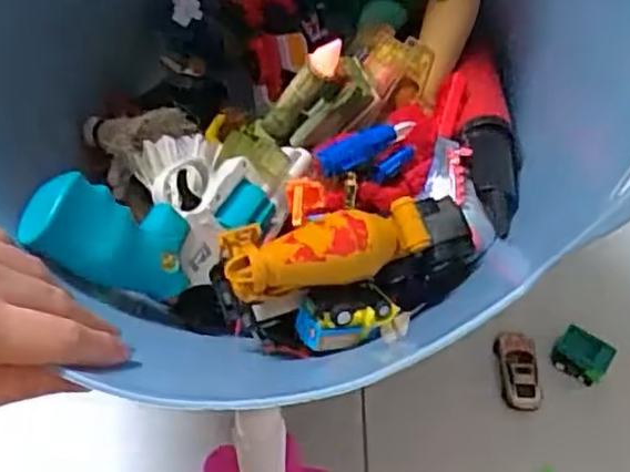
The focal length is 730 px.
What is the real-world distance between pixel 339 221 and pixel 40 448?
333 mm

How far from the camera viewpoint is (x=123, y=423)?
581 mm

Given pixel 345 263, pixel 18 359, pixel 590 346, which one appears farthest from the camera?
pixel 590 346

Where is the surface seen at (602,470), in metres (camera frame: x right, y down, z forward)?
(0.229, 0.187, 0.581)

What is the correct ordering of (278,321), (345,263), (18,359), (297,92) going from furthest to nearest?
(297,92) > (278,321) > (345,263) > (18,359)

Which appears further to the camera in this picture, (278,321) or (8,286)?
(278,321)

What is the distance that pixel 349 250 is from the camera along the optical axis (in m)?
0.390

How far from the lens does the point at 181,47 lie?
2.118 ft

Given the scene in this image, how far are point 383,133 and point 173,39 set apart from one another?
0.224 m

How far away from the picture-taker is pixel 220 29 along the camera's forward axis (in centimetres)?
63.5

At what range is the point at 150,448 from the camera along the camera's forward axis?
0.577 m

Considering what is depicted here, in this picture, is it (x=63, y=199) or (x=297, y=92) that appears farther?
(x=297, y=92)

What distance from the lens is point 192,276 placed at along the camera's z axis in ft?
1.528

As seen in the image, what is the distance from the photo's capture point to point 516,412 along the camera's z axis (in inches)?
23.57

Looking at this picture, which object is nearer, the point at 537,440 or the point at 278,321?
the point at 278,321

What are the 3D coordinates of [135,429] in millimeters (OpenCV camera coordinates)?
(-141, 152, 579)

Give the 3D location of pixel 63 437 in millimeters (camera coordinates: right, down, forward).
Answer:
(-196, 157, 576)

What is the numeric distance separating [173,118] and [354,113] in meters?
0.138

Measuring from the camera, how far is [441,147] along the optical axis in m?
0.519

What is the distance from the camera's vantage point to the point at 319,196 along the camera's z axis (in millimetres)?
491

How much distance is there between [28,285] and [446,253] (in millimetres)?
252

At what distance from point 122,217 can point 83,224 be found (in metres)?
0.024
